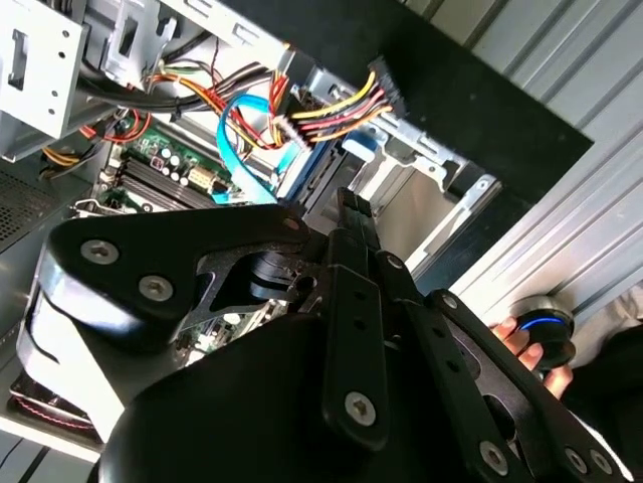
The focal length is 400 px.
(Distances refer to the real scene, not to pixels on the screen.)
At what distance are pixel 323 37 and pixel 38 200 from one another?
321 mm

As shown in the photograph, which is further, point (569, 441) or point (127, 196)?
point (127, 196)

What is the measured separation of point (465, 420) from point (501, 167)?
13.9 cm

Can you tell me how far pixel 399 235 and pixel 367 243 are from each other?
0.619ft

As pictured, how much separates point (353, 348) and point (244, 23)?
144 millimetres

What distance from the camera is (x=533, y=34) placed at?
0.302 metres

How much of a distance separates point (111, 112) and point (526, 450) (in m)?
0.348

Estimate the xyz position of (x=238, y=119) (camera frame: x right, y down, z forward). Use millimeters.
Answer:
(-59, -87, 286)

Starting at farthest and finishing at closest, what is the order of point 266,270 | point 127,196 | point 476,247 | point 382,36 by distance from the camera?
point 127,196 > point 476,247 > point 382,36 > point 266,270

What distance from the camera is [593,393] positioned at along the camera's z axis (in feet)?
2.204

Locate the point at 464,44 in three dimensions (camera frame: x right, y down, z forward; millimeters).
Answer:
(114, -153, 311)

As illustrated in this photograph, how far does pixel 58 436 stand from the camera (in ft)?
1.152

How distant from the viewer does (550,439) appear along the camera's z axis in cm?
8.3

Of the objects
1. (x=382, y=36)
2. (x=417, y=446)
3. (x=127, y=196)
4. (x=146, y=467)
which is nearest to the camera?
(x=146, y=467)

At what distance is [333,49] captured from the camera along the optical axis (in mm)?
160

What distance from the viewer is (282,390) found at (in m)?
0.068

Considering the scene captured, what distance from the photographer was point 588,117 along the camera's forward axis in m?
0.330

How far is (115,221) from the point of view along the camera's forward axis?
0.268 feet

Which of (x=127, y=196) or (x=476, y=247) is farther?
(x=127, y=196)

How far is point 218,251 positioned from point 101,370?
0.035 meters

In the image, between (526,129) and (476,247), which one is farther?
(476,247)

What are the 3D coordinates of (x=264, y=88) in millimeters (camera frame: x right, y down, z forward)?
(-46, -127, 333)

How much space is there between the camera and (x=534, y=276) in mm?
418
